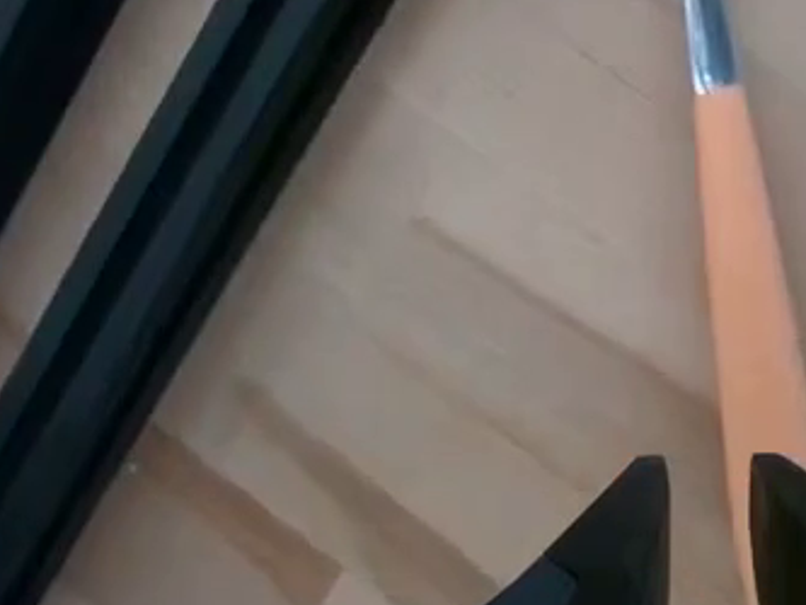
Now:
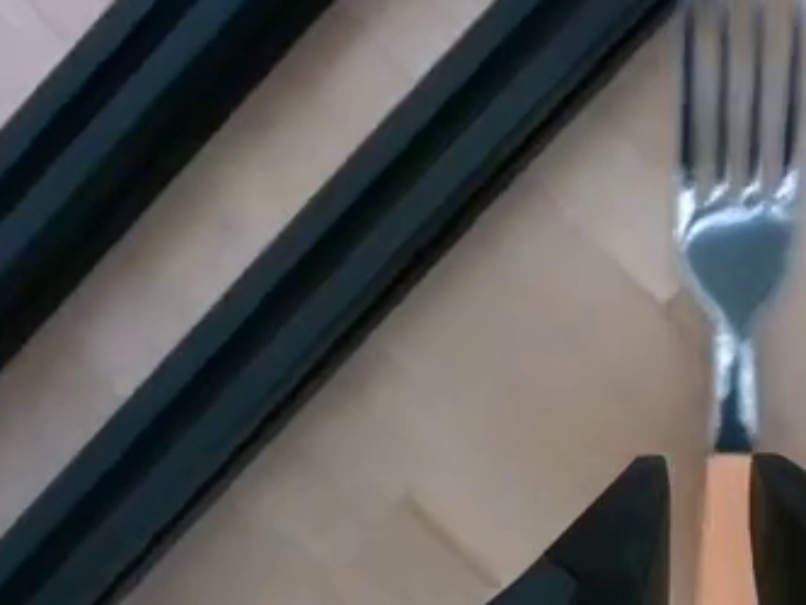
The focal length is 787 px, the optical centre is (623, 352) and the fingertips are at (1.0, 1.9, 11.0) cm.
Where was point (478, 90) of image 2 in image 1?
out of view
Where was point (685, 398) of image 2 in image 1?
[667, 60]
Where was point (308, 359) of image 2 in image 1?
[284, 95]
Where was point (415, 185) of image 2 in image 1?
out of view
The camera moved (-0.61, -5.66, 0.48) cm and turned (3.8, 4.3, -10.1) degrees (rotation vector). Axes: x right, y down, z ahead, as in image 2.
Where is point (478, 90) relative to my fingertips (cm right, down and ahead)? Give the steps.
Match in image 1: out of view, so can't triangulate
Estimated depth ~ 14.5 cm
Right of the camera = (x - centre x) * depth / focal length = (478 - 623) * 14.5 / 787 = -2.7 cm
Down from the camera = (y - centre y) * depth / focal length = (90 - 352) * 14.5 / 787 = -4.8 cm
From the fingertips = (right, down, depth) - fingertips = (-2.7, -4.8, 14.5) - (1.0, 1.9, 11.0) = (-3.7, -6.7, 3.5) cm
Between the fingers? no
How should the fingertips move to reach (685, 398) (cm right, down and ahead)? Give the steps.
Match in image 1: (667, 60)
Lens distortion: small
With the camera's turn undone = (667, 60) rotated by (-3.8, -4.3, 10.1) degrees = (653, 125)
Parallax in y = 125 - 398 = -273 px
Pixels from centre = 125 - 352 = -227 px
Depth = (focal length * move down - pixels from centre * move ahead) / parallax = (787 * (-5.66) - (-227) * 0.48) / (-273) = (-4454.42 - (-108.96)) / (-273) = -4345.46 / (-273) = 15.9 cm
Right of the camera = (x - centre x) * depth / focal length = (685 - 623) * 15.9 / 787 = 1.3 cm
Down from the camera = (y - centre y) * depth / focal length = (398 - 352) * 15.9 / 787 = 0.9 cm
From the fingertips = (right, down, depth) - fingertips = (1.3, 0.9, 15.9) - (1.0, 1.9, 11.0) = (0.3, -1.0, 4.9) cm
Between the fingers? no
